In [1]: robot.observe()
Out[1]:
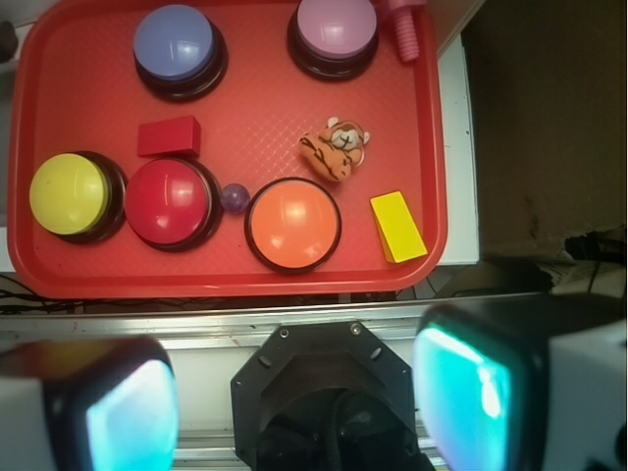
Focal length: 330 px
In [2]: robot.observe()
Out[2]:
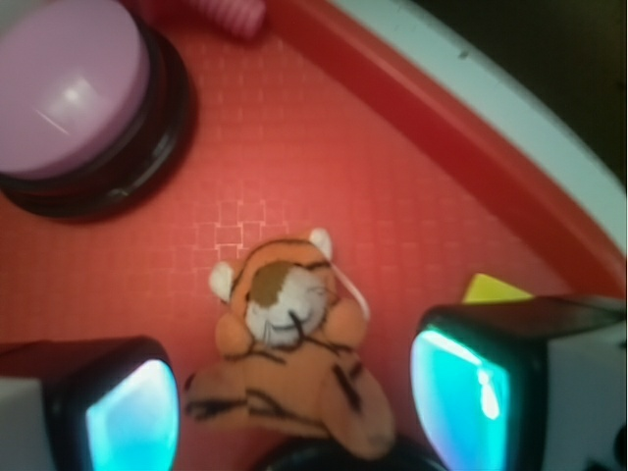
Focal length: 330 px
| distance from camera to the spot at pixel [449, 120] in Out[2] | 4 in |
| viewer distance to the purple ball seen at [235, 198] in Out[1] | 11 in |
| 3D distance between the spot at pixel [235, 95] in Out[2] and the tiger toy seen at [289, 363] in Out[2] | 4 in |
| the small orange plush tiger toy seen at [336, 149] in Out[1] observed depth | 11 in |
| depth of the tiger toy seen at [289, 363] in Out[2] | 3 in |
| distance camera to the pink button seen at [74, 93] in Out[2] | 4 in |
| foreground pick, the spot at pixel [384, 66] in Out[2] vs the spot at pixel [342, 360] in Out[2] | the spot at pixel [342, 360] in Out[2] |
